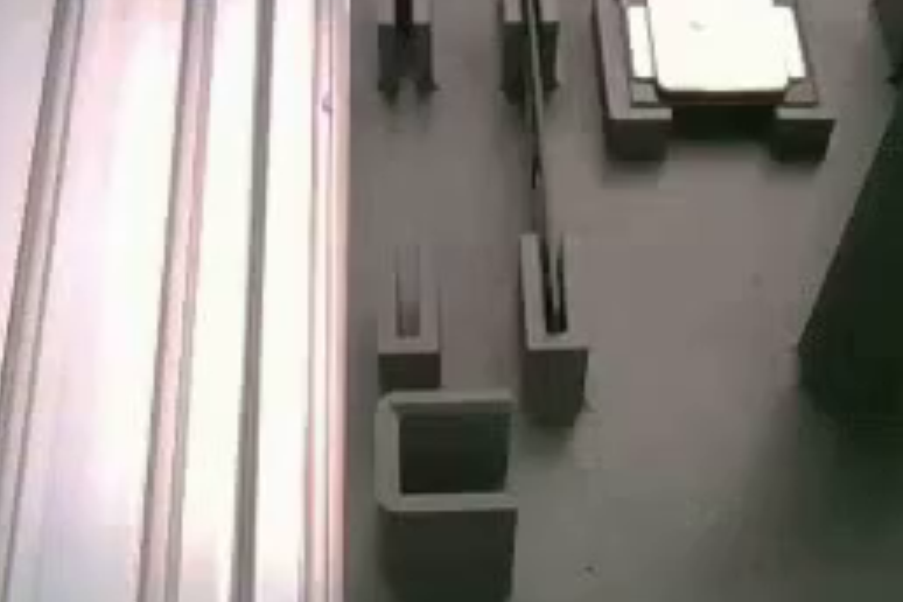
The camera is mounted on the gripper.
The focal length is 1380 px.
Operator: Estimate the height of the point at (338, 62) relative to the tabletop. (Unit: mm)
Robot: 0
